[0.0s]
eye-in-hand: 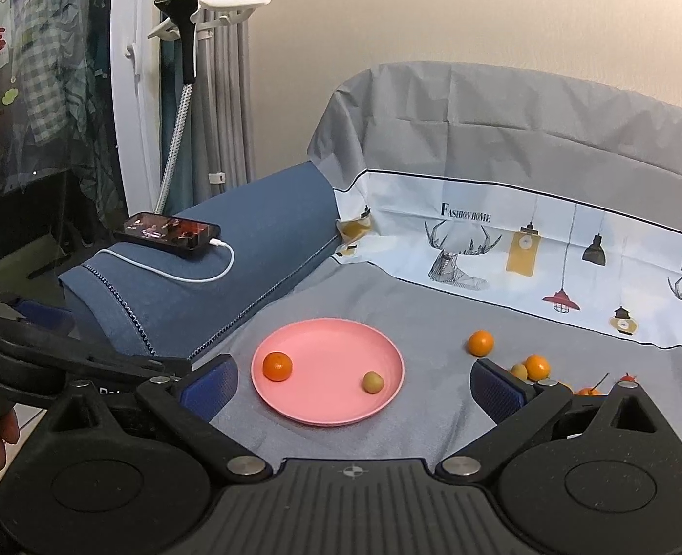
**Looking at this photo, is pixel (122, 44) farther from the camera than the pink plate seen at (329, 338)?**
yes

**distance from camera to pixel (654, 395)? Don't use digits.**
thirty-nine centimetres

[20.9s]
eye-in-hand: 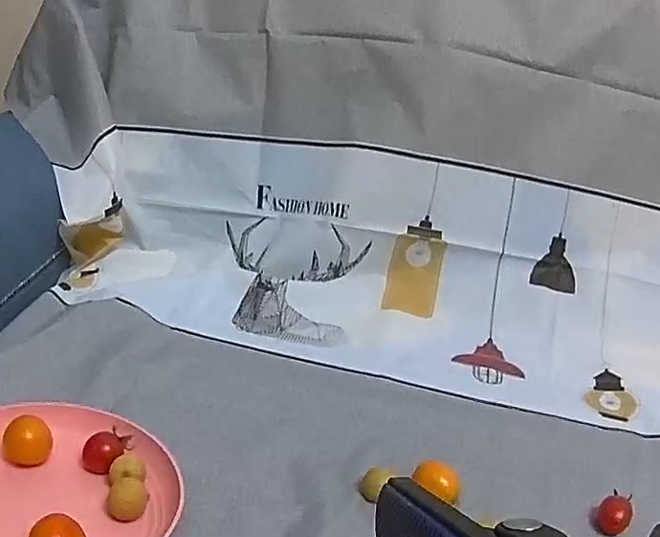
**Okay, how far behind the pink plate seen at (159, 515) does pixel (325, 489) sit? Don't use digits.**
seven centimetres

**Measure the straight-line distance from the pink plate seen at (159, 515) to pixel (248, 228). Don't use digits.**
forty-five centimetres

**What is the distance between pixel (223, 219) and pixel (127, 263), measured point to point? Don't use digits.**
thirteen centimetres

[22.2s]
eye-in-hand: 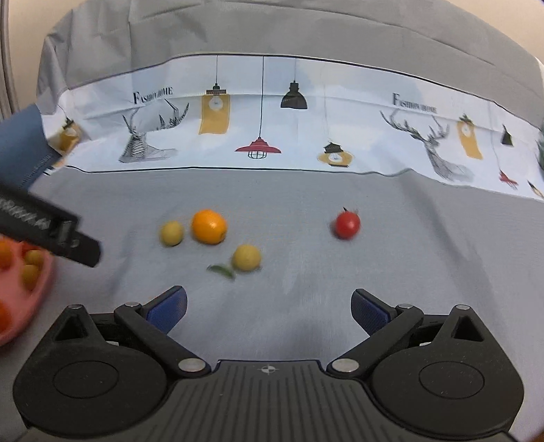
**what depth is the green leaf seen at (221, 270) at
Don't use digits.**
twenty-five centimetres

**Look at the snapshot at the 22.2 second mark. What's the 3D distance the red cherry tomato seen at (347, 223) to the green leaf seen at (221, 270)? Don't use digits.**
fifteen centimetres

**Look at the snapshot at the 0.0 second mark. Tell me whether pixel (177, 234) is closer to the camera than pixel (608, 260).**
yes

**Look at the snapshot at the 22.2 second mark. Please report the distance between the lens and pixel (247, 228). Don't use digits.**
thirty-one centimetres

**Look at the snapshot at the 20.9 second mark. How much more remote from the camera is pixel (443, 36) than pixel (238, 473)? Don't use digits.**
twenty-five centimetres

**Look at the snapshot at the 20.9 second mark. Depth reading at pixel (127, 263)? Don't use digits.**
eighty-three centimetres

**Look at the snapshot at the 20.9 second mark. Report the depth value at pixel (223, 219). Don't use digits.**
eighty-seven centimetres

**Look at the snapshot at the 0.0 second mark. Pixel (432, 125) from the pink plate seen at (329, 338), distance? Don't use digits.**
fifty-two centimetres

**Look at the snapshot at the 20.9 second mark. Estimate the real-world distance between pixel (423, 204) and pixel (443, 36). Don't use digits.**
twenty centimetres

